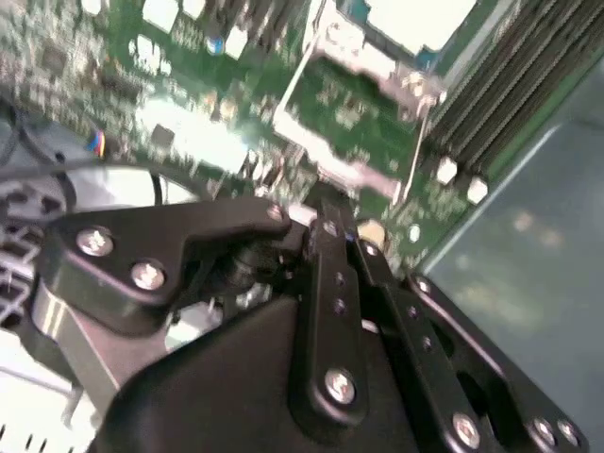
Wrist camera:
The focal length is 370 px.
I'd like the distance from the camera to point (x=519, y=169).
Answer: Looks like 194 millimetres.
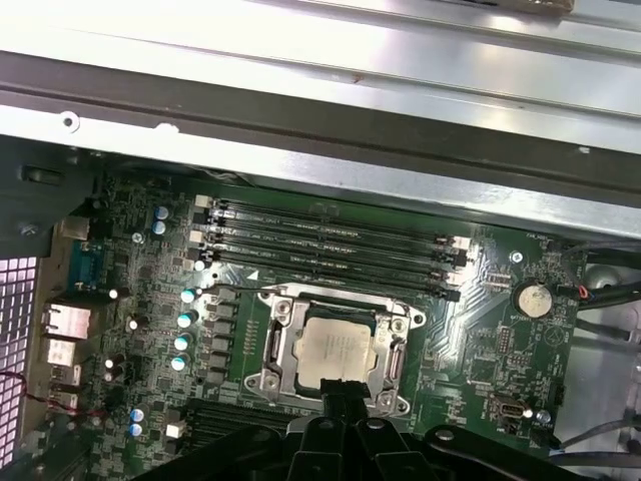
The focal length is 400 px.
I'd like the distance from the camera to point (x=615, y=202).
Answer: Looks like 92 millimetres.
